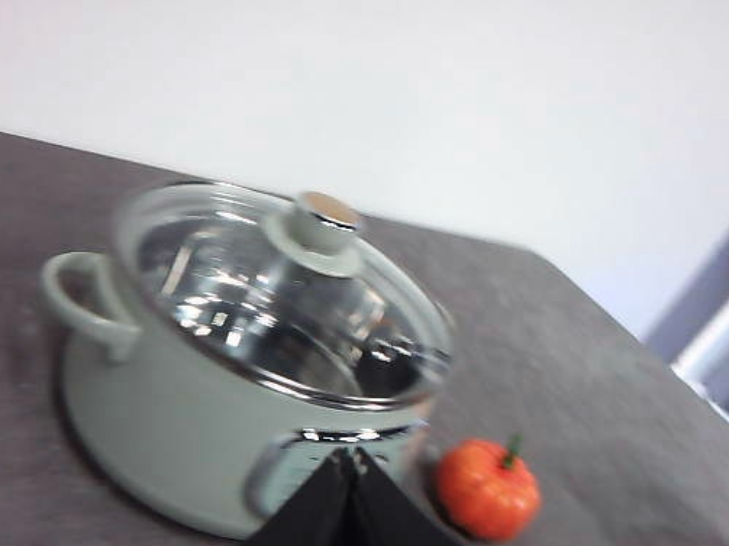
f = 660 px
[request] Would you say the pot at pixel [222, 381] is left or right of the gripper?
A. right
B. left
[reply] B
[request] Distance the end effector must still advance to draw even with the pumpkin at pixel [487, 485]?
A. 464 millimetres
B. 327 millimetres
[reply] B
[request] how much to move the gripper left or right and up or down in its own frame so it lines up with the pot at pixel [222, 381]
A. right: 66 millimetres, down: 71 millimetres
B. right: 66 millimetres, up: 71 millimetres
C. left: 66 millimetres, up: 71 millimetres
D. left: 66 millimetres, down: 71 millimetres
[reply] D
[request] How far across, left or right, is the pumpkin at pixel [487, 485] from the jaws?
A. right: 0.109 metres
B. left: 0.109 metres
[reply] A
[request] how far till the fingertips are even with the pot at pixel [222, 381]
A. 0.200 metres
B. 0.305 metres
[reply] A
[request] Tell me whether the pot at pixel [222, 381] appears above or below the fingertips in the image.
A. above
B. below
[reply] A
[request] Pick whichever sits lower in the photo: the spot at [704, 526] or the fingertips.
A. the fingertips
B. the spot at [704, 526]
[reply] B
